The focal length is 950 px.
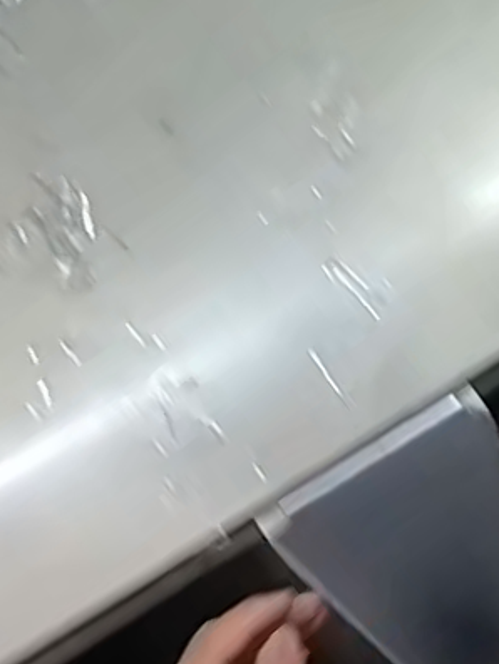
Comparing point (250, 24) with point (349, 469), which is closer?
point (349, 469)

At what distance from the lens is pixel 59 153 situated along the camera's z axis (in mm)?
488

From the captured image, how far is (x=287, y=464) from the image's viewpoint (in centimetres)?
43.3

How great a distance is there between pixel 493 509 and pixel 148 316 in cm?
19.1

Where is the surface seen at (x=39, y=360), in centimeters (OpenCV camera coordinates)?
(-9.7, 1.4, 45.5)

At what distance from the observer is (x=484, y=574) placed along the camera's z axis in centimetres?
47.1

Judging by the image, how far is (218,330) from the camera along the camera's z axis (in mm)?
450

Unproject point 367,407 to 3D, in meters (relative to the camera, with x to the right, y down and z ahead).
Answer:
(0.055, 0.035, 0.434)

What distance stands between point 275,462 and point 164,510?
0.054 m

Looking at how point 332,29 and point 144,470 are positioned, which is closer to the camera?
point 144,470

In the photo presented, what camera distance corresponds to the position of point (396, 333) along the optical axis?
17.37 inches

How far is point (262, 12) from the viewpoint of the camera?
0.500m

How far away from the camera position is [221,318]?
17.80 inches

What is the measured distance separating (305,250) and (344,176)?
43 millimetres

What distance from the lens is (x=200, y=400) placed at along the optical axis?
0.441 m

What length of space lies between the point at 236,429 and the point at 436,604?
0.144m

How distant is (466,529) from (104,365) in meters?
0.192

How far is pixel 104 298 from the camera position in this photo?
0.461 metres

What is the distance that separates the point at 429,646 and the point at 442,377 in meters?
0.149

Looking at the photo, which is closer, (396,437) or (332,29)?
(396,437)

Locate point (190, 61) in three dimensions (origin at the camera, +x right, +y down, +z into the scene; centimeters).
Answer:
(-3.0, -13.8, 49.6)
